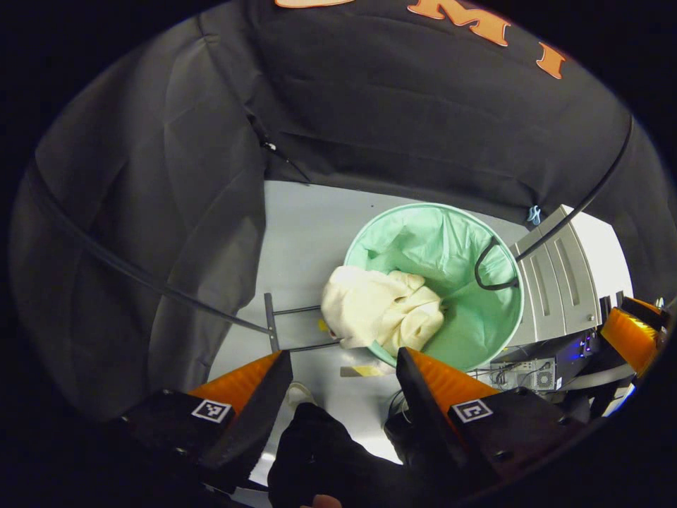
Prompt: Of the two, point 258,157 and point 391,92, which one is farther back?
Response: Point 258,157.

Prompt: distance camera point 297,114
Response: 0.674 metres, roughly.

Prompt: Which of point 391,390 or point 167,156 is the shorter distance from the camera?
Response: Point 167,156, by the look of it.

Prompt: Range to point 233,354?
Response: About 0.783 metres from the camera.

